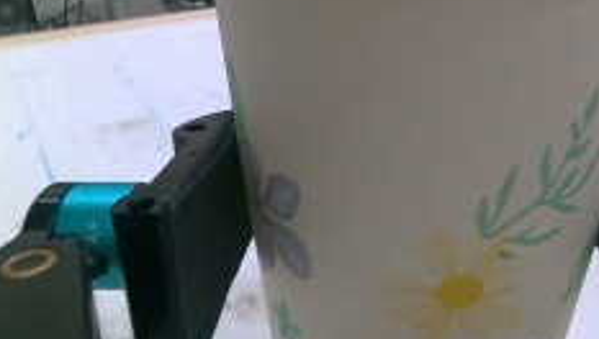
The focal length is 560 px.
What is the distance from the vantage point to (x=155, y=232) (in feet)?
0.240

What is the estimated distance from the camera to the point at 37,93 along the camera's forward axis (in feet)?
1.039

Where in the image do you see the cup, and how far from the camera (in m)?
(430, 196), 0.067 m

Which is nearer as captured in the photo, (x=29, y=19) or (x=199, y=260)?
(x=199, y=260)

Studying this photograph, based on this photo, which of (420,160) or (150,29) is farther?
(150,29)

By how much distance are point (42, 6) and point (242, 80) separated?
6.773ft

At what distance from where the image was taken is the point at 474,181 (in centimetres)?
6.5

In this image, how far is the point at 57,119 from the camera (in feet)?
0.967

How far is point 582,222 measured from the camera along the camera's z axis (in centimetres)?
7.4

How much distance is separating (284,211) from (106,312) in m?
0.134

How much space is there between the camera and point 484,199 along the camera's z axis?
6.7 cm

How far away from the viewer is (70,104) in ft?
1.011

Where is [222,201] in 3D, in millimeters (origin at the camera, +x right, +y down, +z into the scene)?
(-11, 5, 88)

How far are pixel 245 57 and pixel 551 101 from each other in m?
0.038

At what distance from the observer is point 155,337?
79mm

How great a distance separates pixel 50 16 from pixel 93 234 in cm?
194.5

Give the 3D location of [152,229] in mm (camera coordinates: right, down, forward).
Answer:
(-18, 7, 73)

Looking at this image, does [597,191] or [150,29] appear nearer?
[597,191]
